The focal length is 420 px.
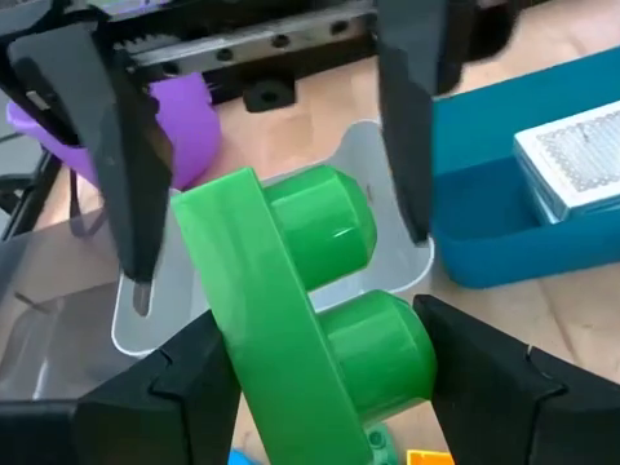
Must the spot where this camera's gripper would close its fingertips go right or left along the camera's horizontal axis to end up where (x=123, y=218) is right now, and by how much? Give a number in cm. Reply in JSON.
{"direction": "left", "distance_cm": 5.6}

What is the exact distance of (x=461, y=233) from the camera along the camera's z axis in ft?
1.03

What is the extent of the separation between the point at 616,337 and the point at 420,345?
0.22 meters

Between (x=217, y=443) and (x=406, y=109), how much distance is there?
8.9cm

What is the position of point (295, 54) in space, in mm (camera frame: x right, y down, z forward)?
(-5, -62, 146)

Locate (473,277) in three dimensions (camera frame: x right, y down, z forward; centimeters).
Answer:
(10.2, 2.8, 26.7)

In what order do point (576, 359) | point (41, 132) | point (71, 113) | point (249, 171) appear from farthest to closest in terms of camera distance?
1. point (41, 132)
2. point (576, 359)
3. point (71, 113)
4. point (249, 171)

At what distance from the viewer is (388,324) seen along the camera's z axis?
0.09 meters

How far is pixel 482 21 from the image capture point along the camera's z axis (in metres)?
0.15

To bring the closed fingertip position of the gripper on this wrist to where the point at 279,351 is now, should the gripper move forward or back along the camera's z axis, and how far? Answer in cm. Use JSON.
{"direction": "back", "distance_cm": 2.6}

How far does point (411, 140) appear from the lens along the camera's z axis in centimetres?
10.8

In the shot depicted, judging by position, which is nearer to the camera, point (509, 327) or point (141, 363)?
point (141, 363)

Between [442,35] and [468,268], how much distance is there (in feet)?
0.55

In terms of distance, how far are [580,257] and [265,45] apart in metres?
0.23

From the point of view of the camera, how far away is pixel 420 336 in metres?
0.09

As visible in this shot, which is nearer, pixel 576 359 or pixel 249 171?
pixel 249 171

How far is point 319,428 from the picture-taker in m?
0.08

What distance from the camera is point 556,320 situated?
0.849 feet

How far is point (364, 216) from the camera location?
9.4 cm

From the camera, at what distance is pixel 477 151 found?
1.108 feet

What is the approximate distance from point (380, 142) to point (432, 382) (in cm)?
21.8

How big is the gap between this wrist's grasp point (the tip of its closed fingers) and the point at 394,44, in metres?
0.07

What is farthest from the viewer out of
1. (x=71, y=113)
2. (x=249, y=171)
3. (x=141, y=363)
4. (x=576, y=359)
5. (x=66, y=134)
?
(x=576, y=359)

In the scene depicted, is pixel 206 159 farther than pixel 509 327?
Yes

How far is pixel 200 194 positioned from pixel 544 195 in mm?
238

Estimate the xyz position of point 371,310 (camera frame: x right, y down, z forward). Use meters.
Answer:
(0.013, 0.017, 0.093)

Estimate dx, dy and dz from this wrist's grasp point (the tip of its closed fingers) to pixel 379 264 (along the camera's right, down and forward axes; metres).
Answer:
(0.047, 0.004, 0.206)
